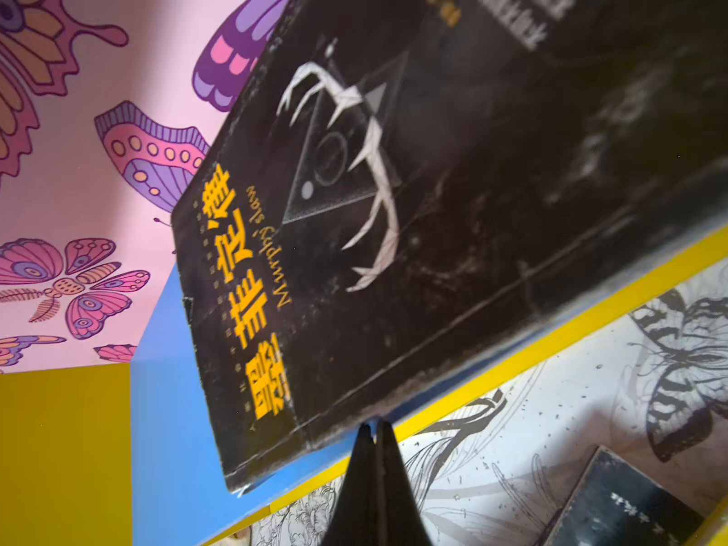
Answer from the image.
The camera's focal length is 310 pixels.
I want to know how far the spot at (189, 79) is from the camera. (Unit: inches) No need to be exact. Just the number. 11
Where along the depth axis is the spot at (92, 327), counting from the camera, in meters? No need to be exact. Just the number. 0.52
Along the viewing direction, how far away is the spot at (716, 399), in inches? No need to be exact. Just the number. 6
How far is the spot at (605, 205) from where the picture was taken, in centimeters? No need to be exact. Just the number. 6
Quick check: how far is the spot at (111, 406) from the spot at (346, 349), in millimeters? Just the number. 385
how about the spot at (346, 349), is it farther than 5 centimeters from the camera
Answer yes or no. yes
